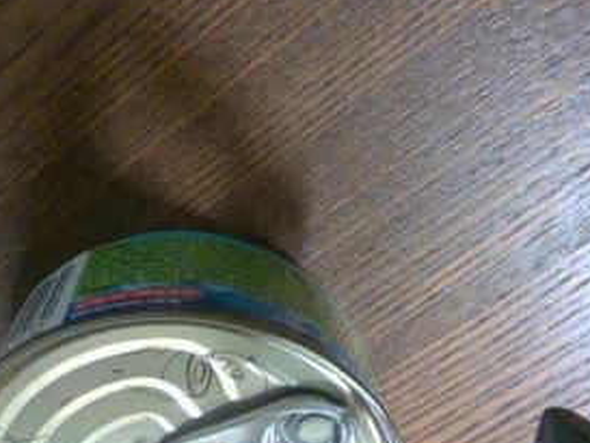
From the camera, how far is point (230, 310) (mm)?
Approx. 102 millimetres.
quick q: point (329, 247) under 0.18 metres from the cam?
Yes.
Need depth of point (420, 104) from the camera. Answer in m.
Approx. 0.124 metres.
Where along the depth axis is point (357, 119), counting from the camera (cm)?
Approx. 12.3 centimetres.
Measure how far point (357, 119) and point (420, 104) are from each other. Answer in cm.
Approx. 1.1 centimetres.
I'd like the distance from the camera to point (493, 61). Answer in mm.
Approx. 122 millimetres.
